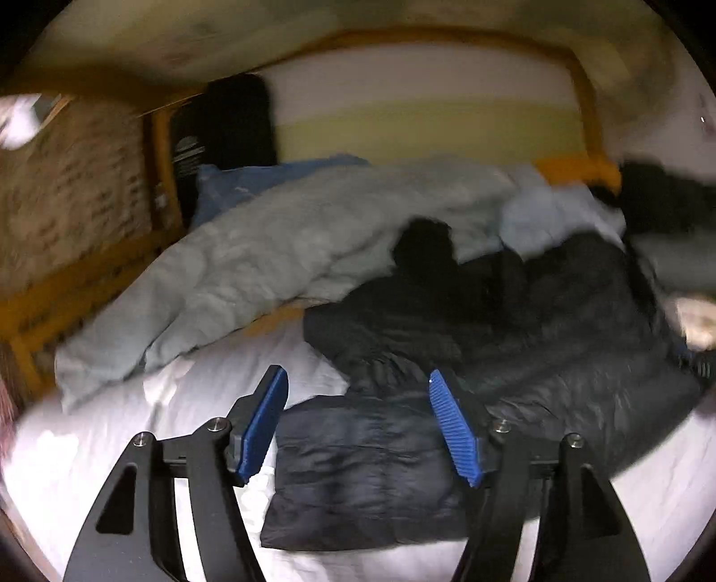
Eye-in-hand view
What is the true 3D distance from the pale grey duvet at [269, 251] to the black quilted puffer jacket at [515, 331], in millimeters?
525 mm
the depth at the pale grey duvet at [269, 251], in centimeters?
60.8 cm
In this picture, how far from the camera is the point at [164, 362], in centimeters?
41.0 cm
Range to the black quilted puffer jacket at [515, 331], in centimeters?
31.8 cm
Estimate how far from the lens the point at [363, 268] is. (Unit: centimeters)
61.7 cm
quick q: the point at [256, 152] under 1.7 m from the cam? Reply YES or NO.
YES
